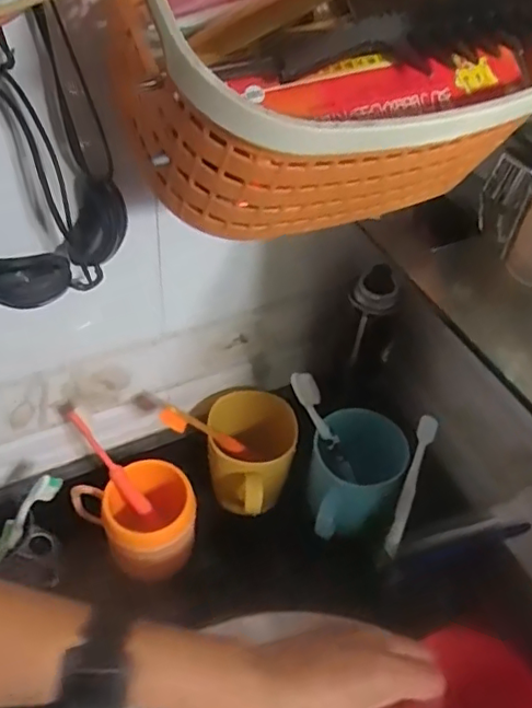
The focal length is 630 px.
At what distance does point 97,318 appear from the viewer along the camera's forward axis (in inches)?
18.89

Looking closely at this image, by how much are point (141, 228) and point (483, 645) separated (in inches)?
14.46

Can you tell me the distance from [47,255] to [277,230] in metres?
0.18

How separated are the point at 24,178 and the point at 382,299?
0.960 ft

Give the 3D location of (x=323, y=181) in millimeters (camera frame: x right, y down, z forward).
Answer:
(24, -74, 268)

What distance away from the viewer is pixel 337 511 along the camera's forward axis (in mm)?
550

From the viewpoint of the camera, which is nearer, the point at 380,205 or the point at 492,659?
the point at 380,205

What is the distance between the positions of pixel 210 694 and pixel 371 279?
0.33 meters

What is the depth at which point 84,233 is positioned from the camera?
15.71 inches

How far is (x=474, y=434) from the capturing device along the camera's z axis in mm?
531

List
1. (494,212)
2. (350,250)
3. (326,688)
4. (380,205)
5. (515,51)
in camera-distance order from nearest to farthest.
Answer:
1. (515,51)
2. (380,205)
3. (326,688)
4. (494,212)
5. (350,250)

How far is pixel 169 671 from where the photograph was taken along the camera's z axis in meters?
0.34

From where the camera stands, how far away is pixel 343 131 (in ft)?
0.76

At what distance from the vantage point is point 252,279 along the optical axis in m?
0.52

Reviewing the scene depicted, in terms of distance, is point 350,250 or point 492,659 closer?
point 492,659

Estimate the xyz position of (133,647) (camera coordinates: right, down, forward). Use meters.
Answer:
(-0.072, 0.157, 0.342)

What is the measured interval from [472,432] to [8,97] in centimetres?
42.0

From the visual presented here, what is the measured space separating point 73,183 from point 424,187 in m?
0.21

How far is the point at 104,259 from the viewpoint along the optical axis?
0.40 metres

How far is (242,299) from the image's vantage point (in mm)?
538

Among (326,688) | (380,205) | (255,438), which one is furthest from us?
(255,438)

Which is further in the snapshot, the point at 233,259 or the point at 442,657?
the point at 233,259

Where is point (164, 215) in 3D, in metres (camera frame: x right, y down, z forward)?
(-0.070, -0.096, 0.435)
